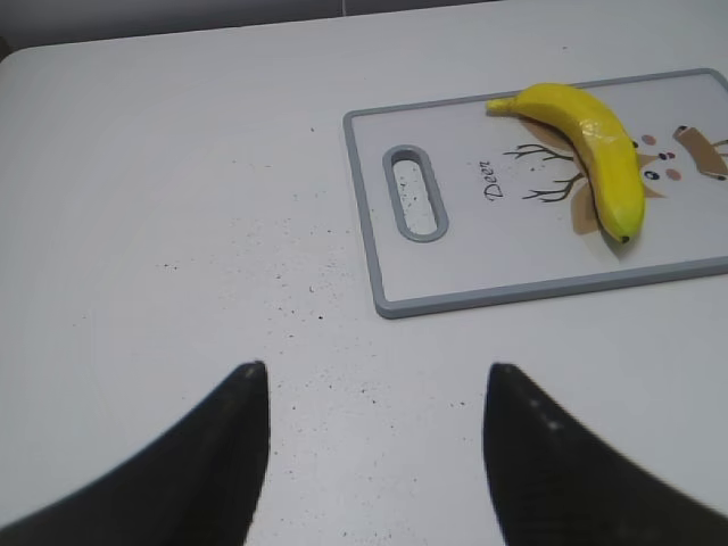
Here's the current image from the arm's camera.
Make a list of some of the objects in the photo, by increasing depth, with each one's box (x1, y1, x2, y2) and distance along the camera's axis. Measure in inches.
yellow banana: [487, 83, 645, 242]; 16.9 in
white cutting board: [345, 69, 728, 317]; 17.1 in

